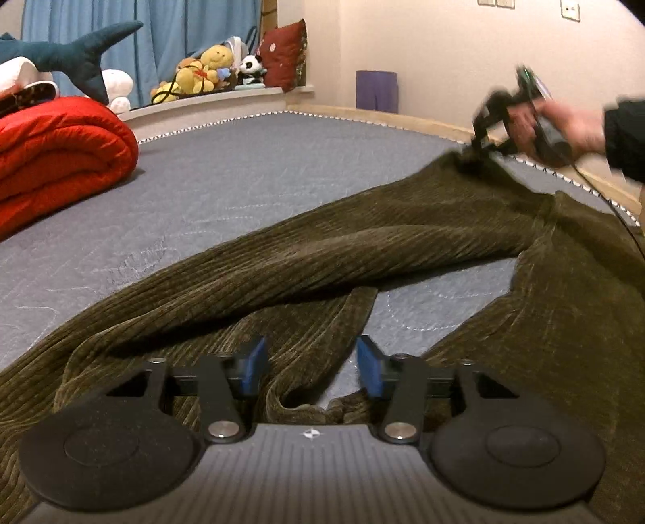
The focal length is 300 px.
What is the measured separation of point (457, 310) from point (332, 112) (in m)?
1.206

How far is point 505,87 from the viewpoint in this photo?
0.923 m

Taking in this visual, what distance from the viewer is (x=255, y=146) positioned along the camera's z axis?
0.725m

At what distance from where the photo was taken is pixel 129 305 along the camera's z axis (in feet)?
0.524

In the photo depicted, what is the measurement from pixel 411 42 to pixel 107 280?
1559mm

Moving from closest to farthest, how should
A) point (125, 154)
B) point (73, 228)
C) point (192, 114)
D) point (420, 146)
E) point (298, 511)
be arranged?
point (298, 511)
point (73, 228)
point (125, 154)
point (420, 146)
point (192, 114)

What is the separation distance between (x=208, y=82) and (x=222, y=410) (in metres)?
1.505

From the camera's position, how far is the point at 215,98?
3.601ft

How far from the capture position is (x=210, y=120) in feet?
3.700

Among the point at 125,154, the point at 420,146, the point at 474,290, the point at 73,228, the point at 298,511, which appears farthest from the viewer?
the point at 420,146

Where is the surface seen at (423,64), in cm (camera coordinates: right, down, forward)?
(51.1, -98.9, 112.5)

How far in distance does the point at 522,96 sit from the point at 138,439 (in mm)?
477

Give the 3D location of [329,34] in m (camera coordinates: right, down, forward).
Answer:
(0.070, -1.290, 1.265)

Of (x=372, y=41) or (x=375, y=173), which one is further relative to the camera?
(x=372, y=41)

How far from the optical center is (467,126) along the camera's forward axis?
113.4 cm

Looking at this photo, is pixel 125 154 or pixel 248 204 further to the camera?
pixel 125 154

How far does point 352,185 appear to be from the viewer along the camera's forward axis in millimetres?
462

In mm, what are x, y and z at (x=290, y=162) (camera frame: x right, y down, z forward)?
(-55, -220, 585)

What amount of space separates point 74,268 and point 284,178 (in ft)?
1.190

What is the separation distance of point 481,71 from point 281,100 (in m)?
0.970

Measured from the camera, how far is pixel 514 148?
12.65 inches

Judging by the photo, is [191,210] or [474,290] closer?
[474,290]

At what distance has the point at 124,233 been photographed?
1.182 feet
